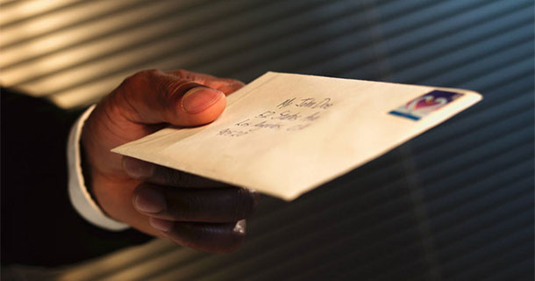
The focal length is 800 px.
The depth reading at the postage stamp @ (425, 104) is 34.8 cm.
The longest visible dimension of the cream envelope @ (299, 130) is 16.7 cm.
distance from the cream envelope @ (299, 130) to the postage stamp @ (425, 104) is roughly 5.8 cm
